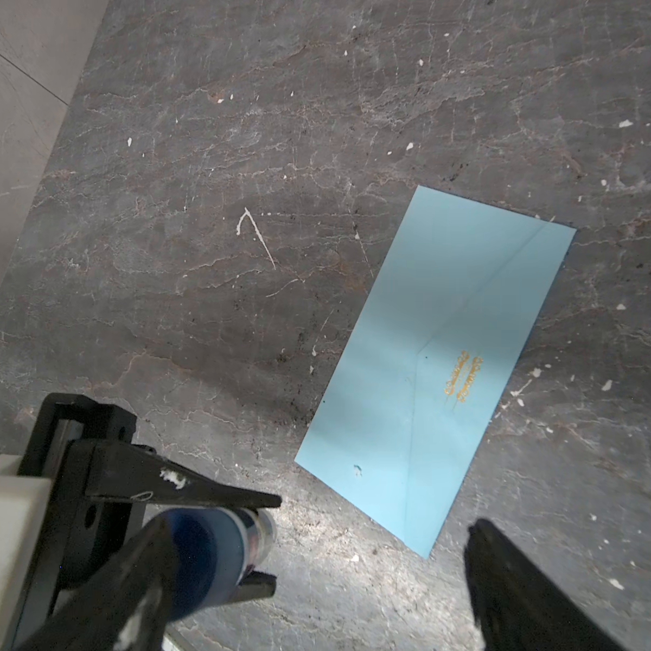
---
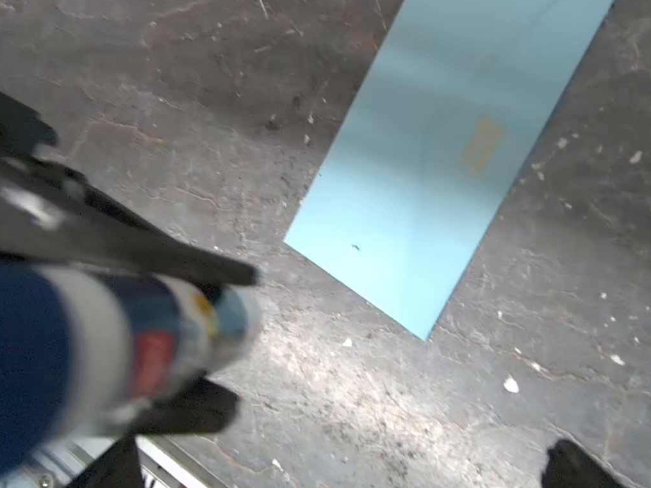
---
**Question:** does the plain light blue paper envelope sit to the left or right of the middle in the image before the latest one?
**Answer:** right

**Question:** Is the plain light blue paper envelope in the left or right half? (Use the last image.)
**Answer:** right

